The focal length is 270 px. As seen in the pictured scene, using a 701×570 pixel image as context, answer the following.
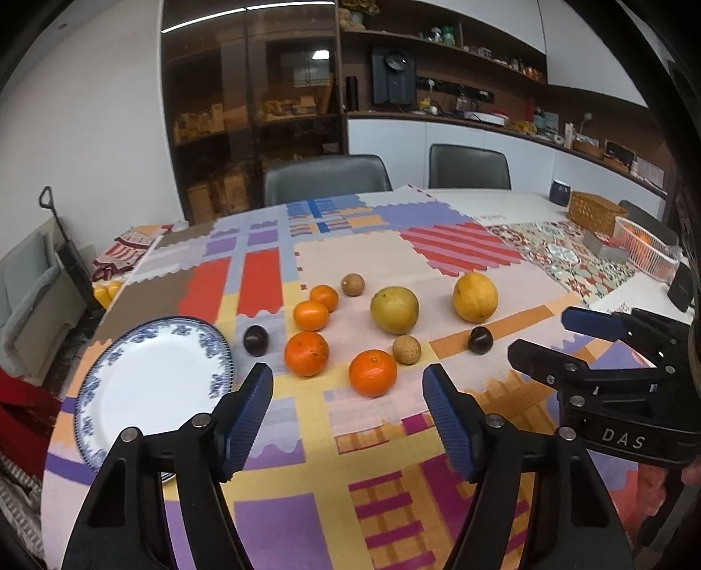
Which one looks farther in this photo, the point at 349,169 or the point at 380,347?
the point at 349,169

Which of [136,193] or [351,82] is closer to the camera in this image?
[351,82]

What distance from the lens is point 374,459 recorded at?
0.176m

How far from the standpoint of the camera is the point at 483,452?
0.206 ft

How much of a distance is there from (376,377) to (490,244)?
383mm

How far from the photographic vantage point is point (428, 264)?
0.395 m

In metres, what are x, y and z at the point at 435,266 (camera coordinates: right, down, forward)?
(0.132, -0.047, 0.388)

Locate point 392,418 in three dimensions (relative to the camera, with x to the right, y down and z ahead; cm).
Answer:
(3.7, 9.8, 20.4)

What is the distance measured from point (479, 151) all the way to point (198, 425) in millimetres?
1171

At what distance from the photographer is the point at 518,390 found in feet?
0.687

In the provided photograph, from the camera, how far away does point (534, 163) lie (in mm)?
1331

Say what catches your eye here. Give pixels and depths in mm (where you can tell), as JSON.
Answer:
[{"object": "orange", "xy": [373, 372], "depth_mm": 209}, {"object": "large yellow citrus", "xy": [475, 297], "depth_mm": 262}, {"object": "yellow-green pear", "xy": [394, 309], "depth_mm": 256}, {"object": "blue-rimmed plate", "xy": [94, 386]}, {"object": "patchwork tablecloth", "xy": [280, 518], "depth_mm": 138}]

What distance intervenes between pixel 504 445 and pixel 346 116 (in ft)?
4.214

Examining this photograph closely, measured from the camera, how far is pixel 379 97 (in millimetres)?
1247

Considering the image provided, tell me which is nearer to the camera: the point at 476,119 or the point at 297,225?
the point at 297,225

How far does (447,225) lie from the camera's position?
52.0 cm

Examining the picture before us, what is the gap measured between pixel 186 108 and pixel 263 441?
1.474 meters

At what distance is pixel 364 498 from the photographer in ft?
0.494
